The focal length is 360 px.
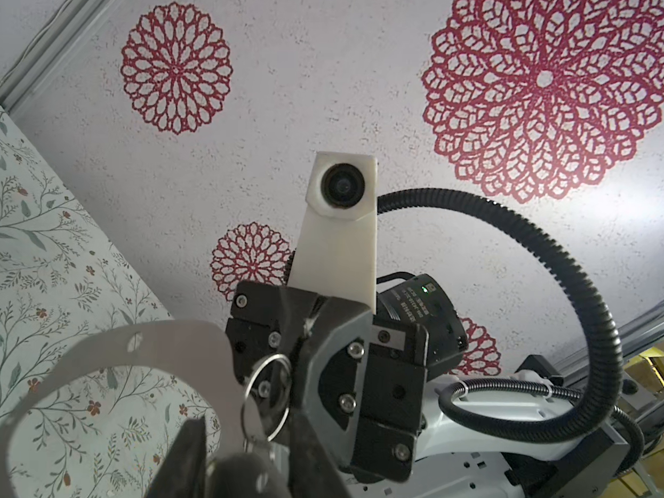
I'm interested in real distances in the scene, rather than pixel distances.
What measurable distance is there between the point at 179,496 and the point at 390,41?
2.271 feet

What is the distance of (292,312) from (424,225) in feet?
1.961

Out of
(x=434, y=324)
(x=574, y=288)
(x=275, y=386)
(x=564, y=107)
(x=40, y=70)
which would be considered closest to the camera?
(x=275, y=386)

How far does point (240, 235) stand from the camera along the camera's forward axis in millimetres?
685

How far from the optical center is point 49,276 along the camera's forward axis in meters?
0.416

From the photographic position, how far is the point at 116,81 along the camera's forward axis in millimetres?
581

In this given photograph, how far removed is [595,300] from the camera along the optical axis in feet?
0.597

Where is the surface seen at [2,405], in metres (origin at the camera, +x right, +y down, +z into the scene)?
(-0.313, 0.143, 0.287)

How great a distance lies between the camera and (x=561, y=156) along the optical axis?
721mm

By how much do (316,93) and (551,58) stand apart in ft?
1.248

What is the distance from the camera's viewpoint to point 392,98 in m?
0.659

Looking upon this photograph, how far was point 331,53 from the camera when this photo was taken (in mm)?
625

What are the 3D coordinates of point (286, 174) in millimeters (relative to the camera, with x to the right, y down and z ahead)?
(-90, -131, 668)

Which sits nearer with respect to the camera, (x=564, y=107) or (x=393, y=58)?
(x=393, y=58)

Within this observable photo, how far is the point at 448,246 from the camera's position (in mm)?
740

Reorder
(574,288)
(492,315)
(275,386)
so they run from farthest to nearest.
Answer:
(492,315) > (574,288) > (275,386)

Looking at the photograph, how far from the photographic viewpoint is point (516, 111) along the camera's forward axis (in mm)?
692

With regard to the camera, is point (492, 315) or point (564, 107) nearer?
point (564, 107)

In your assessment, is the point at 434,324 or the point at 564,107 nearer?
the point at 434,324

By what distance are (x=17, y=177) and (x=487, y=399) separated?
2.144ft

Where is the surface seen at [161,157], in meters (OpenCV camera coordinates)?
(-0.325, -0.164, 0.626)

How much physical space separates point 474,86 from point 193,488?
2.371ft

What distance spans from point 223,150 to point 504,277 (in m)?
0.574
